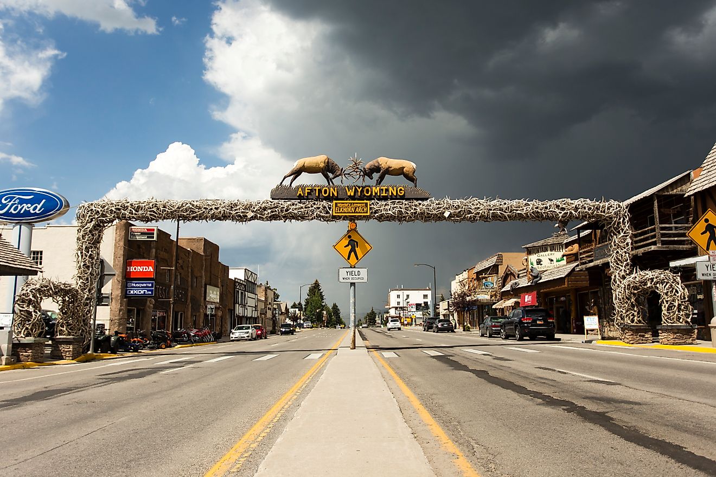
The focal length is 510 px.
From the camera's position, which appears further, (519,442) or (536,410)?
(536,410)

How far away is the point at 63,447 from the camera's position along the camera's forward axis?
245 inches

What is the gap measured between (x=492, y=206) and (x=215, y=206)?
12401 millimetres

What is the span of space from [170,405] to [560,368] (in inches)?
393

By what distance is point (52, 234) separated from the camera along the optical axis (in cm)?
3922

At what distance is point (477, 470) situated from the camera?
4.85 m

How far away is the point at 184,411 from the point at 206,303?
53228mm

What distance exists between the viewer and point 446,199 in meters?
23.1

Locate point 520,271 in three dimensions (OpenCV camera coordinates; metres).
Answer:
(18.71, 3.83, 58.72)

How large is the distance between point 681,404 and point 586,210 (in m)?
17.2

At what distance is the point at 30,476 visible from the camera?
5.03 meters

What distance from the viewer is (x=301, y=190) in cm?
2327

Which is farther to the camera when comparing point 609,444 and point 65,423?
point 65,423

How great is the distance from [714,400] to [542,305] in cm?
4231

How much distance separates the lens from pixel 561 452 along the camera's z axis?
18.1 ft

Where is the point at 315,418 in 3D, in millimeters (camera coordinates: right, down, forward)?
(-562, 2413, 6844)

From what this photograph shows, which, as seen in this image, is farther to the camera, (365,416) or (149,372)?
(149,372)

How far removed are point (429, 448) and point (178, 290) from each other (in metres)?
47.8

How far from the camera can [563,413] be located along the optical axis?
7602 millimetres

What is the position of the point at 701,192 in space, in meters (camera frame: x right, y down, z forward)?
(17.37, -2.34, 25.86)

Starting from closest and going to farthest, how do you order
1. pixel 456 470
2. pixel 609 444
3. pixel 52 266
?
pixel 456 470 < pixel 609 444 < pixel 52 266

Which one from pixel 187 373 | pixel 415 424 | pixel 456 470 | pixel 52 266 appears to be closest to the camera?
pixel 456 470

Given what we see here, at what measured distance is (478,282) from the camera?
3007 inches
